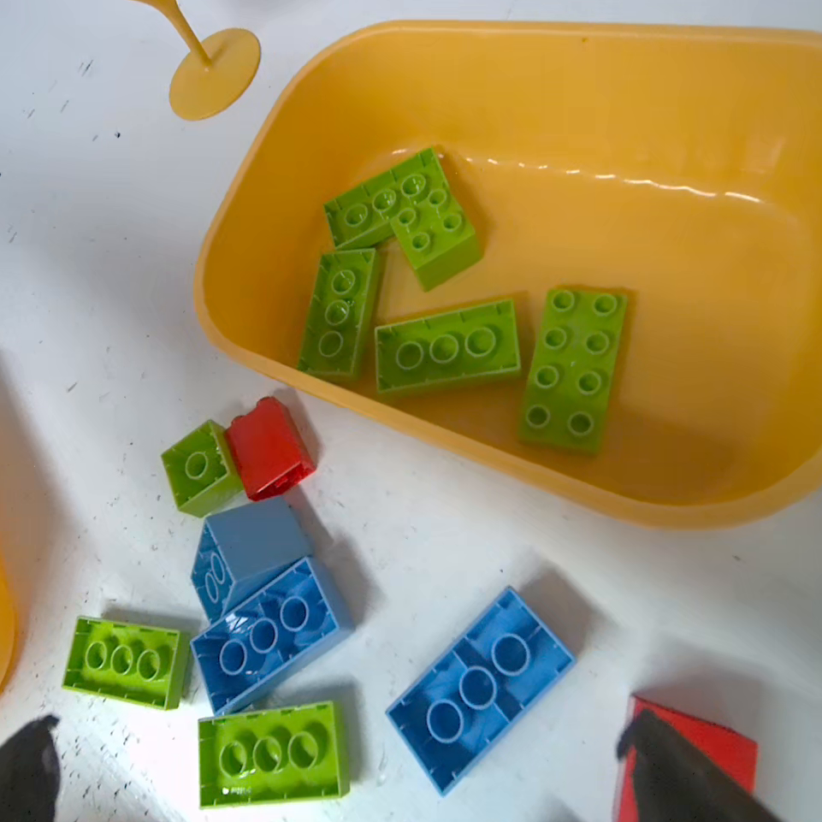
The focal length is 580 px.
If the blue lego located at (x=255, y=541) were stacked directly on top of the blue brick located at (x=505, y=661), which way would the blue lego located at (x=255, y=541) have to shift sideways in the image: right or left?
right
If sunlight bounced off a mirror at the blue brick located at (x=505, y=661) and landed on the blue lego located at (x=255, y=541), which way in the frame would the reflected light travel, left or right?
left
